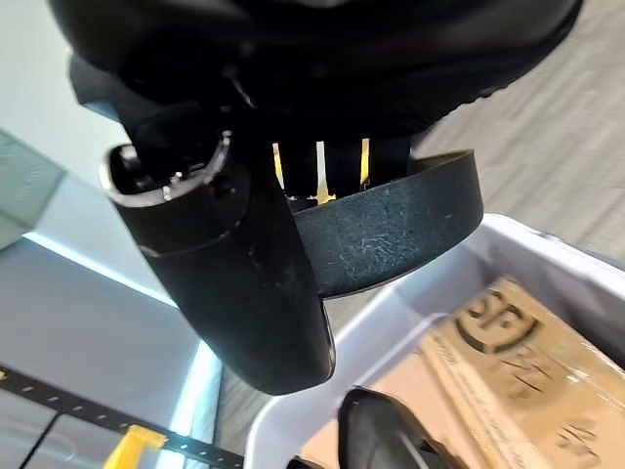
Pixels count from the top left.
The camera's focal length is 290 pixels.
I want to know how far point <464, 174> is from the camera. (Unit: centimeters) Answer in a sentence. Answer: Point <464, 174> is at a depth of 8.5 cm.
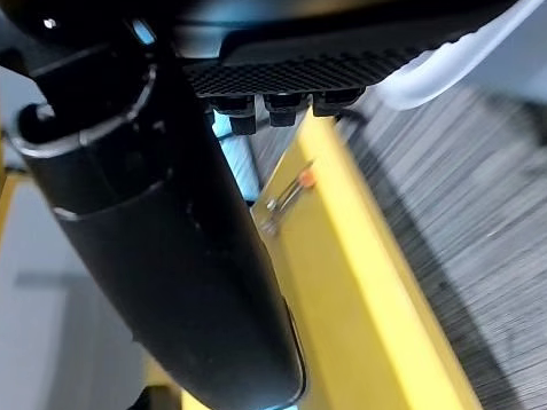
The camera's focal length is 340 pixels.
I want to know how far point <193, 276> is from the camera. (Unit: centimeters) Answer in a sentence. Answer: Point <193, 276> is at a depth of 6.9 cm.
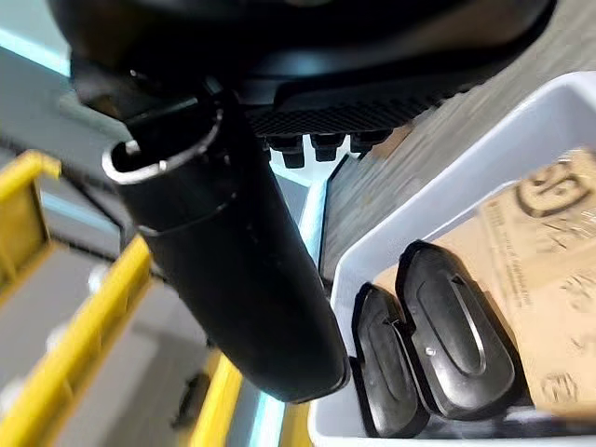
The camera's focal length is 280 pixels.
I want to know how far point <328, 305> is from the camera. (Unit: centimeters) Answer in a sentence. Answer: Point <328, 305> is at a depth of 7.4 cm.
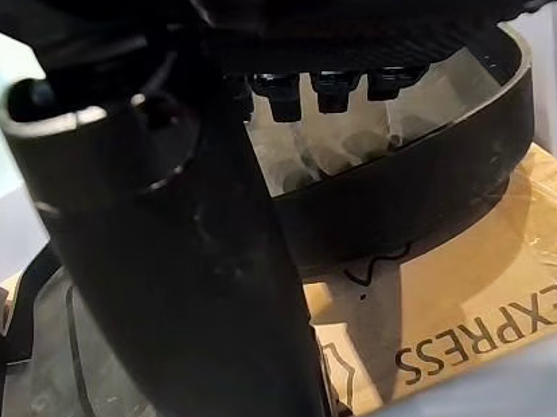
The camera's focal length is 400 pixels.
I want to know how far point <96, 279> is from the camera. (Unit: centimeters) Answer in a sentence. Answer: Point <96, 279> is at a depth of 6.1 cm.
